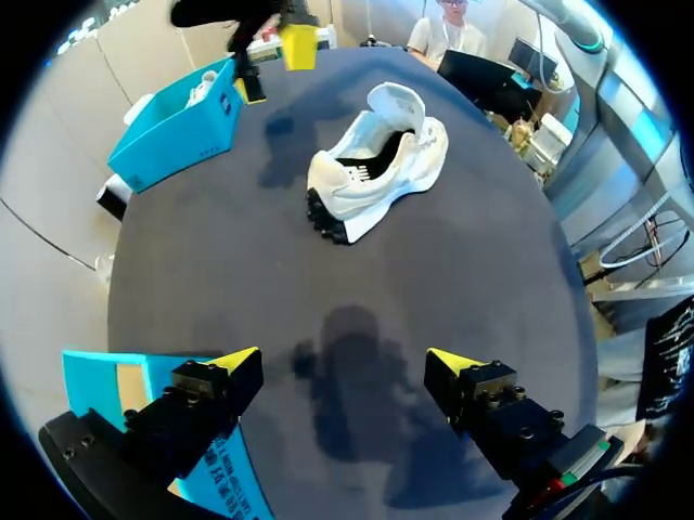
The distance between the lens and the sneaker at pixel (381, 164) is 294 mm.
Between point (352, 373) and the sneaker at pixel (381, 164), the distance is 275 mm.
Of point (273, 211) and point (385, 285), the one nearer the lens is point (385, 285).
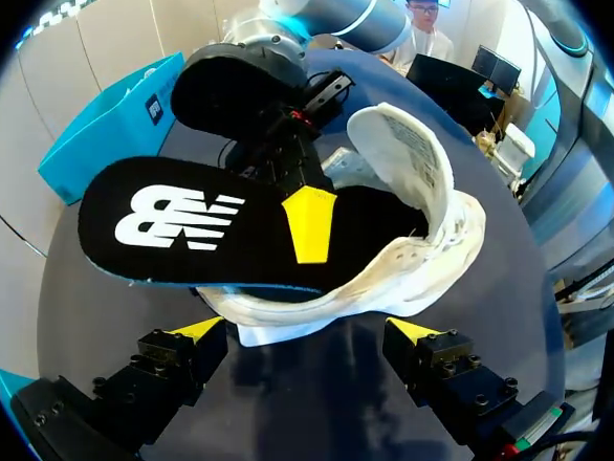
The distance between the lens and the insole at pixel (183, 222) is 75 mm.
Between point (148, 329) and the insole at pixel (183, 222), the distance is 199 mm.
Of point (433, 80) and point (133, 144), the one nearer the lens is point (133, 144).
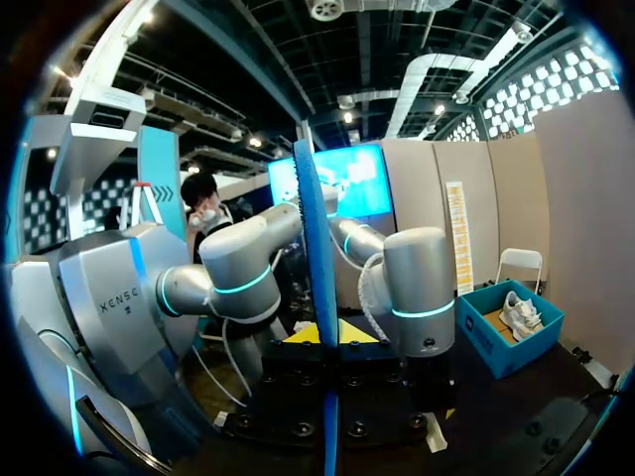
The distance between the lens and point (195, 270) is 376 mm.
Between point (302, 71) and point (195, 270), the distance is 4844 mm.
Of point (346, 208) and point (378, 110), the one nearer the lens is point (346, 208).
